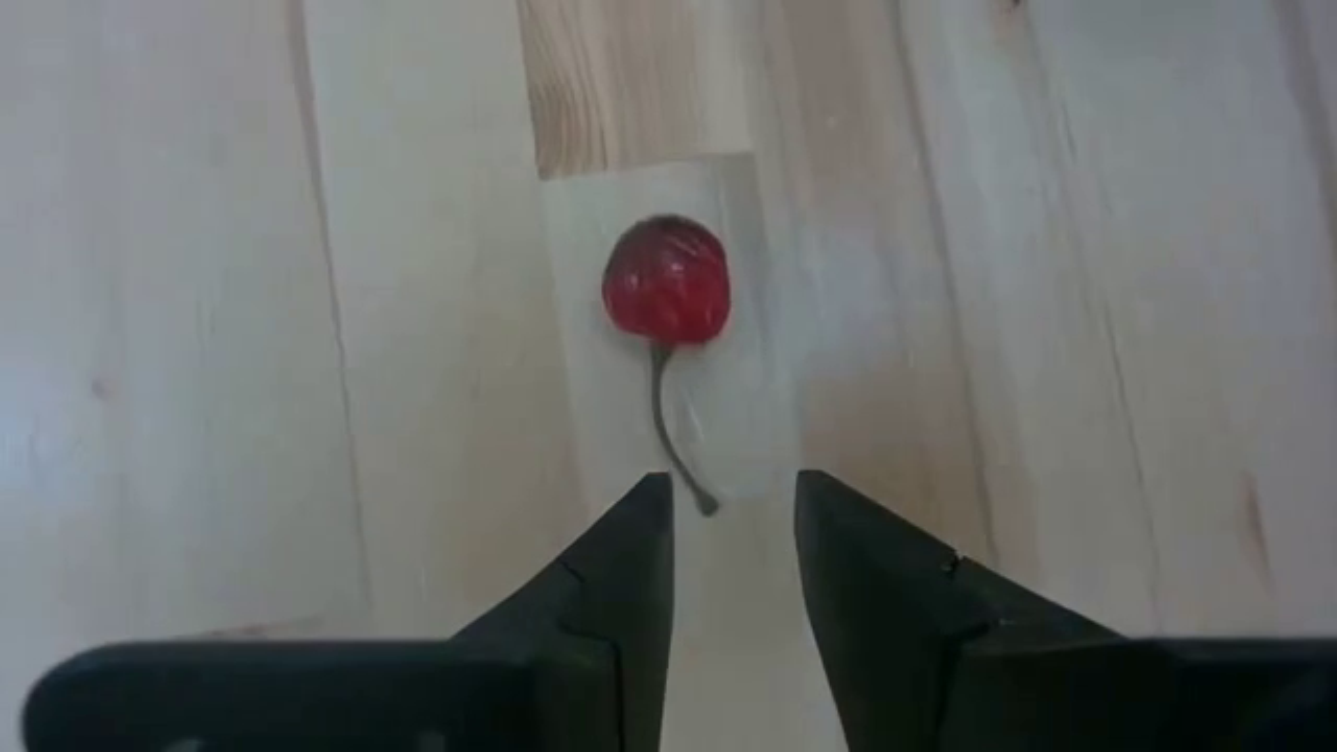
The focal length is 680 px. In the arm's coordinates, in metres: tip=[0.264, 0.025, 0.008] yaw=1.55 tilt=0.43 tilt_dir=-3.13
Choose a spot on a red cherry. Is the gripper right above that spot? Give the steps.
Red cherry: pixel (665, 274)
Going straight down, the gripper lands at: (726, 482)
Offset right in the picture ≈ -0.012 m
Offset up in the picture ≈ 0.038 m
Picture right, in the arm's axes = (cos(yaw), sin(yaw)) = (cos(1.55), sin(1.55)) = (0.021, 1.000)
Picture up, in the arm's axes = (-sin(yaw), cos(yaw)) = (-1.000, 0.021)
Move = offset right × picture right + offset up × picture up = -0.012 × (0.021, 1.000) + 0.038 × (-1.000, 0.021) = (-0.038, -0.011) m
New position = tip + move = (0.264, 0.025) + (-0.038, -0.011) = (0.226, 0.014) m
Distance to move = √((-0.038)² + (-0.011)²) = 0.040 m
Lined up (within 0.02 m)? 0.040 ≥ 0.02, so no
